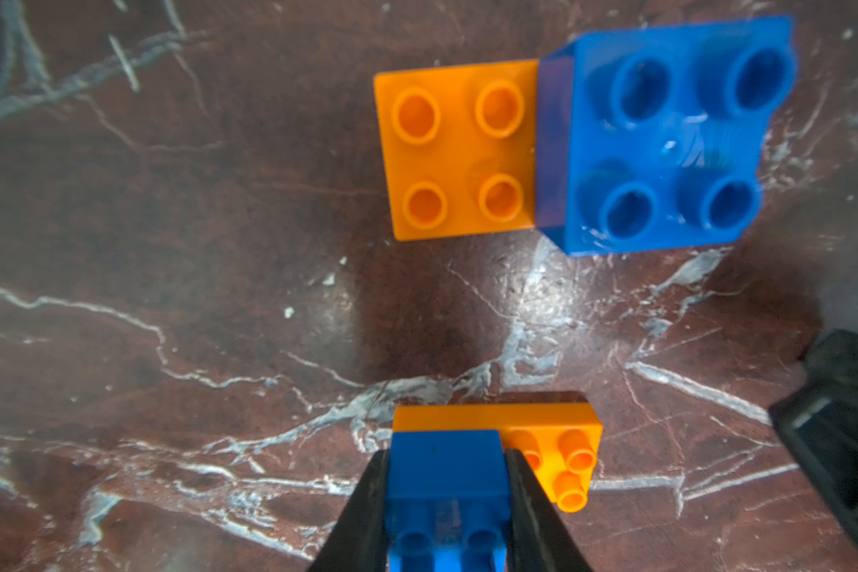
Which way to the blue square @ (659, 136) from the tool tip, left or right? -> Right
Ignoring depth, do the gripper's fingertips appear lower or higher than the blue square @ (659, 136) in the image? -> Lower
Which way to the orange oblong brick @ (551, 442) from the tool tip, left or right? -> Right
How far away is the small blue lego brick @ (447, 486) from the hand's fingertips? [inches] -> 0.6 in
